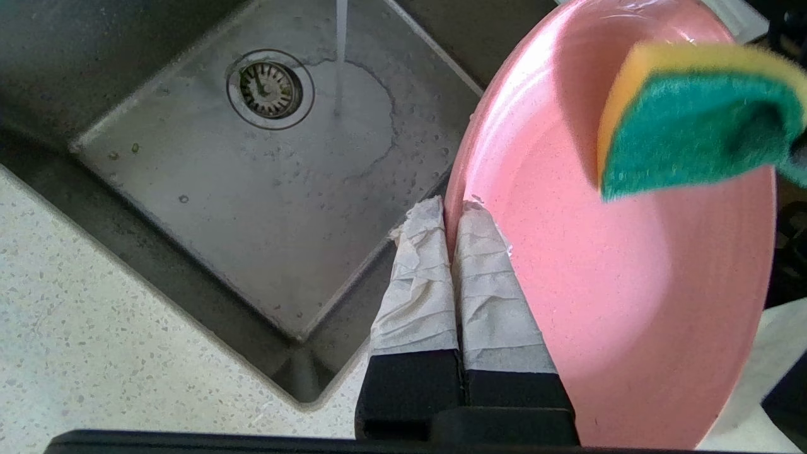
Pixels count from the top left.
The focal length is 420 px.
Q1. To tow the basin at (x=244, y=191) toward the nearer side edge of the picture, do you pull it left?
A1. yes

Q2. To move the drain strainer toward the frame edge it is already nearest, should the wrist yaw left or right?
A2. right

Q3. If I pad the canvas so the drain strainer ends up centred, which side needs no padding, left or right?
A3. right

